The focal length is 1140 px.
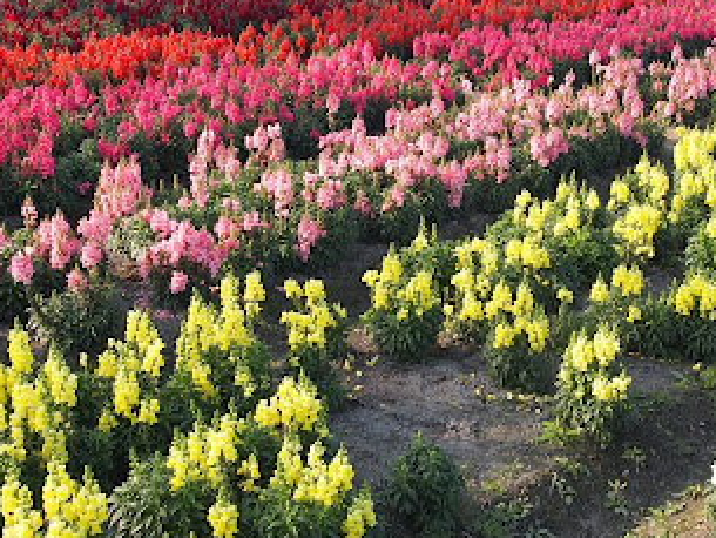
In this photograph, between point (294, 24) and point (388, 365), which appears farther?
point (294, 24)

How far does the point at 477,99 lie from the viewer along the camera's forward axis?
11647 millimetres

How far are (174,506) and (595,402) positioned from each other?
2.56m

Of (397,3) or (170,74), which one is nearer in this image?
(170,74)

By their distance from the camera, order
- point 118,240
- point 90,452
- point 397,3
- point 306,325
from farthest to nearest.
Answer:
point 397,3
point 118,240
point 306,325
point 90,452

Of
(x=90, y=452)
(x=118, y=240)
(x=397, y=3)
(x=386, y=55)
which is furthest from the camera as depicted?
(x=397, y=3)

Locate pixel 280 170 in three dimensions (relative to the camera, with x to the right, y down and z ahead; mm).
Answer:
(-578, -737, 8459)

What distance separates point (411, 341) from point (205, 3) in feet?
33.6

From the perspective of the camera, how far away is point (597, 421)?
628 centimetres

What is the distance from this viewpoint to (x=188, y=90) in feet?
36.7

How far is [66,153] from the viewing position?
10095 mm

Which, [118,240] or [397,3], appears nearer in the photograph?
[118,240]

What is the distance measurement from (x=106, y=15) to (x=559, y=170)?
7.59m

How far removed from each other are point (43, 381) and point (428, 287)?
251 cm

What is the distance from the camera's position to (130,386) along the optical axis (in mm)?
5681

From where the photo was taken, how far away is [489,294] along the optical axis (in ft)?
24.3

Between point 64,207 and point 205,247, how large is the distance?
88.9 inches

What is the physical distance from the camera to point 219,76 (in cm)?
1150

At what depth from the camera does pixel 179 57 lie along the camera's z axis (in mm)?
12573

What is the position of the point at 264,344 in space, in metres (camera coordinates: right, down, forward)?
(-0.57, 0.45, 6.87)

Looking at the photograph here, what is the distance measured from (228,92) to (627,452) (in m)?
6.03

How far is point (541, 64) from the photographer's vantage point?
12.9m

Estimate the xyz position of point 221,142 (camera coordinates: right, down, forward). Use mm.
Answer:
(-1239, -1155, 10307)
